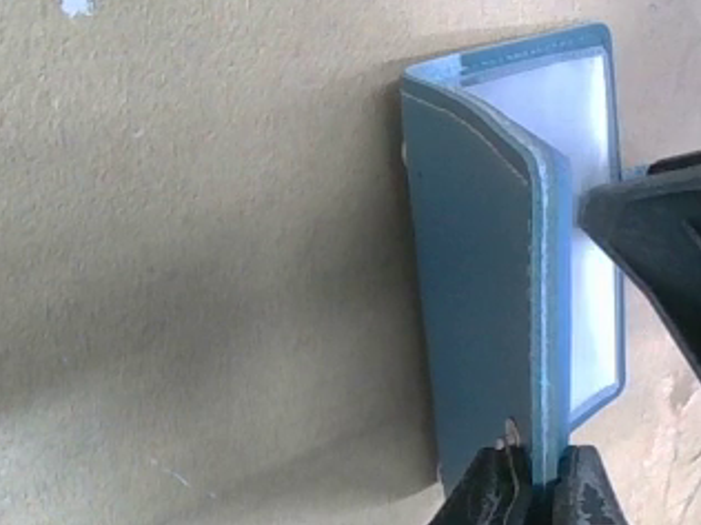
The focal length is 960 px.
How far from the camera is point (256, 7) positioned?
7.00 inches

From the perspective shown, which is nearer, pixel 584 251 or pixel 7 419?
pixel 7 419

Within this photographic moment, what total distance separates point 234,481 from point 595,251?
108mm

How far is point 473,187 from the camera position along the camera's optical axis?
6.27 inches

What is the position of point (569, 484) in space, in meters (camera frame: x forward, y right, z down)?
(0.118, 0.028, 0.028)

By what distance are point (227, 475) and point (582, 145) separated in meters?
0.11

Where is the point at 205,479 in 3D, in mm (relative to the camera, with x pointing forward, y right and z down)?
(189, -26, 41)

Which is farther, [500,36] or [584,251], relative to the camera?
[584,251]

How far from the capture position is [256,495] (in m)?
0.20

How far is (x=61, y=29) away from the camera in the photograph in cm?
15.9

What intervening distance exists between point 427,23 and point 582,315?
0.09 meters

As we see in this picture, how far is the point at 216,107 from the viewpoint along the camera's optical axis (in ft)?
0.58

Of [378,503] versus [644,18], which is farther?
[644,18]

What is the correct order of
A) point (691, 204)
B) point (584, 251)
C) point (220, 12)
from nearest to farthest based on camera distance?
point (220, 12) < point (691, 204) < point (584, 251)

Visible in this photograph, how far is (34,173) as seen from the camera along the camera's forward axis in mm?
160

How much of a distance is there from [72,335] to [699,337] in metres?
0.12

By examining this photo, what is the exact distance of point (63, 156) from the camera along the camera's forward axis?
0.16 metres

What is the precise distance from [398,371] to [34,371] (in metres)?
0.08

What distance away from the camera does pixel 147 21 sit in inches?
6.56

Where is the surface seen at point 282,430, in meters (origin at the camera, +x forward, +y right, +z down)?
(0.198, -0.012, 0.034)

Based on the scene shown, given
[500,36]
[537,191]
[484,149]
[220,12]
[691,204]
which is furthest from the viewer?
[500,36]

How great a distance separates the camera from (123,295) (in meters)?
0.17
